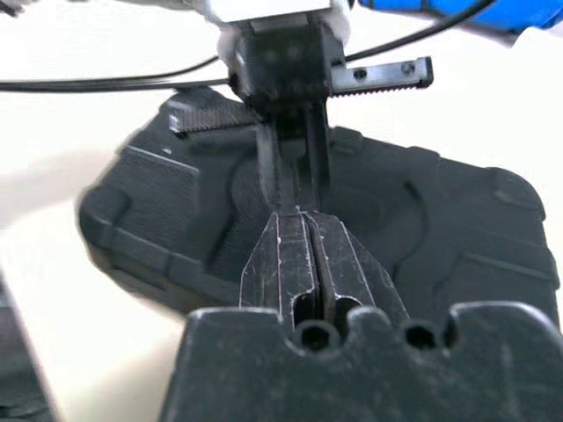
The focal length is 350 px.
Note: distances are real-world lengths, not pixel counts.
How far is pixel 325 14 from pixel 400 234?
11.4 centimetres

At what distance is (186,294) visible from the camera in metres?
0.168

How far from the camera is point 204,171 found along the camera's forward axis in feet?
0.643

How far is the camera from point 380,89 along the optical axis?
14.9 centimetres

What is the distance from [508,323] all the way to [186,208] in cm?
16.1

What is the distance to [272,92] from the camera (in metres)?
0.123

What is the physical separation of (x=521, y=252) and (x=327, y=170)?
111 millimetres

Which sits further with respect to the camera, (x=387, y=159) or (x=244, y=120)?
(x=387, y=159)

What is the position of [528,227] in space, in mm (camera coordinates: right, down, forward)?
(135, 10, 187)

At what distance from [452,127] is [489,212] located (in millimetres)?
176

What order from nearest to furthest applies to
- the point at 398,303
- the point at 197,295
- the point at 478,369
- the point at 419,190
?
the point at 478,369 → the point at 398,303 → the point at 197,295 → the point at 419,190

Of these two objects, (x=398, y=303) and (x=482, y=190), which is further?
(x=482, y=190)

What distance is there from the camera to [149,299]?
0.219 meters

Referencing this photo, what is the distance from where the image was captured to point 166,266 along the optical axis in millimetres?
168

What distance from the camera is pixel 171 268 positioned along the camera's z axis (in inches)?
6.59

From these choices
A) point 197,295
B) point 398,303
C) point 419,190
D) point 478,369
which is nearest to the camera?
point 478,369

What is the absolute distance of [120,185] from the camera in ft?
0.624

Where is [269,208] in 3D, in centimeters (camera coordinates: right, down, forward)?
(-0.4, 0.0, 18.2)

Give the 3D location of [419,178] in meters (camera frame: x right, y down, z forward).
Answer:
(0.083, -0.018, 0.204)

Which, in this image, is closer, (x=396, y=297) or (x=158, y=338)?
(x=396, y=297)

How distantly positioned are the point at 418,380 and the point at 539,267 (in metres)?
0.175

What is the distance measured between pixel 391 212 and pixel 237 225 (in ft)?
0.274

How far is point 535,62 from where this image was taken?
41.8cm
